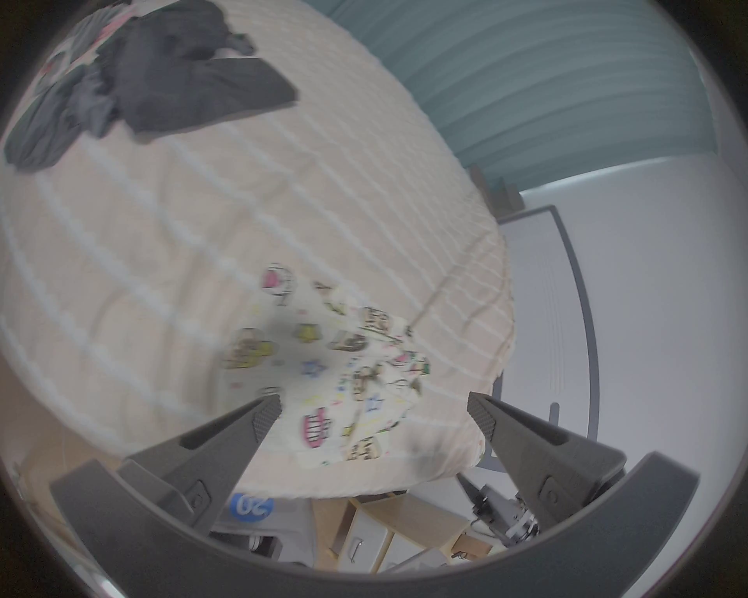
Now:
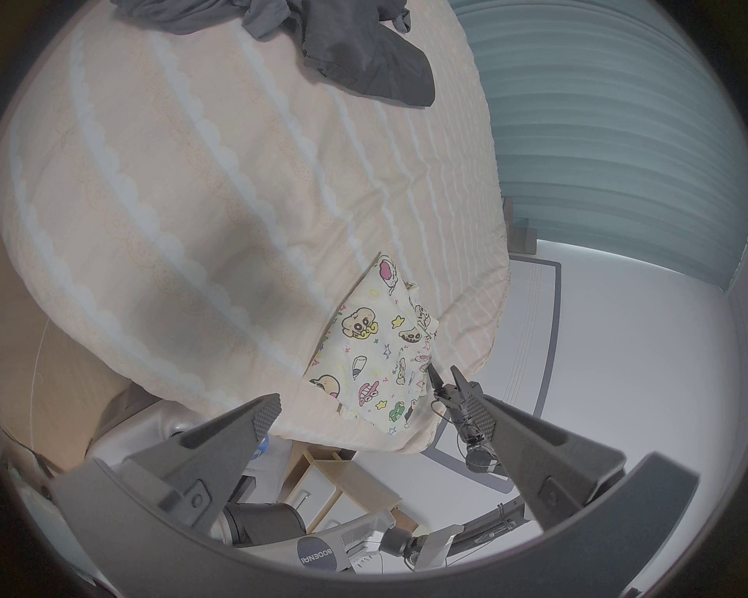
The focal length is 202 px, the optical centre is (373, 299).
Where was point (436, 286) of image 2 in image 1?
[393, 277]
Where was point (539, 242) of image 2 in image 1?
[523, 194]
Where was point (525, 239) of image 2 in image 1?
[508, 197]
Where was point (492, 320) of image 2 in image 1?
[500, 291]
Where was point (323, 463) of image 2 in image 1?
[371, 505]
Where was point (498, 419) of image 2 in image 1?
on the gripper
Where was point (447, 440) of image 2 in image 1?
hidden
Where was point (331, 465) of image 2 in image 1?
[382, 504]
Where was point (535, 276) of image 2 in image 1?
[534, 229]
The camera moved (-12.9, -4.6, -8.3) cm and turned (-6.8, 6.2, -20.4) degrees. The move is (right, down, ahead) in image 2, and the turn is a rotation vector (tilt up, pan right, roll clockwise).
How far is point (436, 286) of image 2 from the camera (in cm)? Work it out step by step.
In image 1: (393, 277)
Lens distortion: small
With the camera's turn undone = (393, 277) rotated by (6.8, -6.2, 20.4) degrees = (382, 258)
Shift in x = 382 - 436 = -54 px
Pixels from centre = 382 - 373 = 9 px
Depth = (focal length * move right - pixels from centre * move ahead) / shift = (202 * (-12.9) - 9 * (-8.3)) / (-54) = (-2605.8 - (-74.7)) / (-54) = -2531.1 / (-54) = 46.9 cm
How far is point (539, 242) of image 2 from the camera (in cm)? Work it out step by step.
In image 1: (523, 194)
Lens distortion: too large to triangulate
Depth ≈ 133.3 cm
